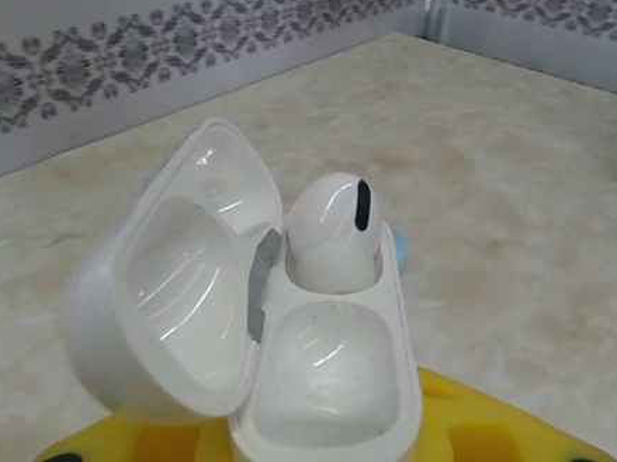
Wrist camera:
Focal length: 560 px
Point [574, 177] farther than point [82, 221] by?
~7.4 cm
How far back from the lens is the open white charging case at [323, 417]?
~6.3 cm
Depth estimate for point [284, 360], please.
~6.9 cm
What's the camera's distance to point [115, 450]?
~6.6 cm
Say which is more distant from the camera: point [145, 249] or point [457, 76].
point [457, 76]
